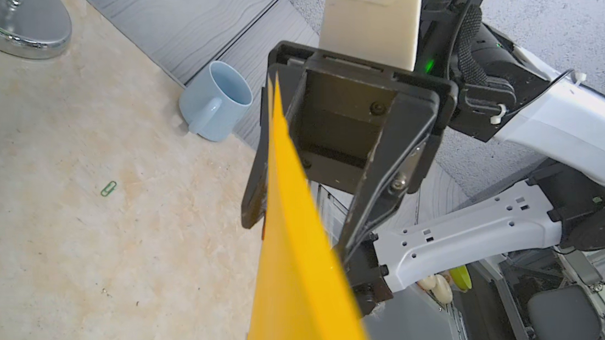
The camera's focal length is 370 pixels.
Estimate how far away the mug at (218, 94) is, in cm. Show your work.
Real size ≈ 12.6 cm
Opposite edges: (192, 132), (236, 70)
Size in the image = √((236 - 192)² + (132 - 70)²) = 76 px
Depth = focal length × real size / size in the image = 370 × 12.6 / 76 = 61.3 cm
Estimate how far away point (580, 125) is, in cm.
31.0
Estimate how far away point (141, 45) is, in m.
0.677
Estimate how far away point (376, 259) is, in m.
0.476
